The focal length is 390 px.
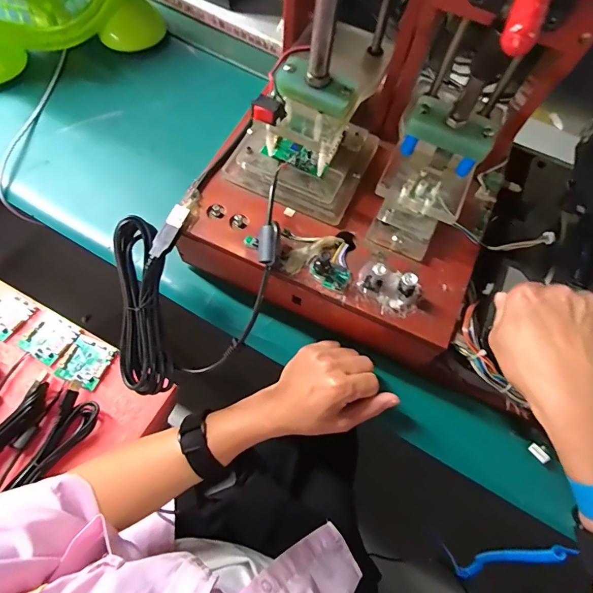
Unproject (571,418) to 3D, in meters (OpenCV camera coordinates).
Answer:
(0.156, 0.069, 0.221)

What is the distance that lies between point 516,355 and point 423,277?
0.09m

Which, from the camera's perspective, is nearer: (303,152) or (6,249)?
(303,152)

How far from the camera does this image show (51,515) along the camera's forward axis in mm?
289

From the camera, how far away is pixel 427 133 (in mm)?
279

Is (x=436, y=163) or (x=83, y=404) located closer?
(x=436, y=163)

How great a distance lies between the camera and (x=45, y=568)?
0.874 feet

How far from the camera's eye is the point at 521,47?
16.6cm

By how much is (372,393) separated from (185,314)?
26.4cm

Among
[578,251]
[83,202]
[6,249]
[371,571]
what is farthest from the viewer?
[6,249]

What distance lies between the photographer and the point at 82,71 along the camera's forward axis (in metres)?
0.52

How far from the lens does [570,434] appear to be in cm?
21.9

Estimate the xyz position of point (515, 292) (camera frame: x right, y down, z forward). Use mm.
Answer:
(151, -3, 268)

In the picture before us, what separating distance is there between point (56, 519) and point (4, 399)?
278 mm

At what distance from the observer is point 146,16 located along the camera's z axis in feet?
1.70

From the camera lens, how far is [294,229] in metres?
0.33

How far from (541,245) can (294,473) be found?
46.0 cm

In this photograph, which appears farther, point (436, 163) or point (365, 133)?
point (365, 133)

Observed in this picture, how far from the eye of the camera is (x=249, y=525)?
0.50 m

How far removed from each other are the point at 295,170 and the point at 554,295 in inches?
8.39

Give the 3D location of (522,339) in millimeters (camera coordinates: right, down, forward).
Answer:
(147, 28, 253)

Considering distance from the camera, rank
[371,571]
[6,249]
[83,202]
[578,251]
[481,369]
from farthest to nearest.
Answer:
[6,249] → [371,571] → [83,202] → [578,251] → [481,369]

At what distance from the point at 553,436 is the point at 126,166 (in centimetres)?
50.6
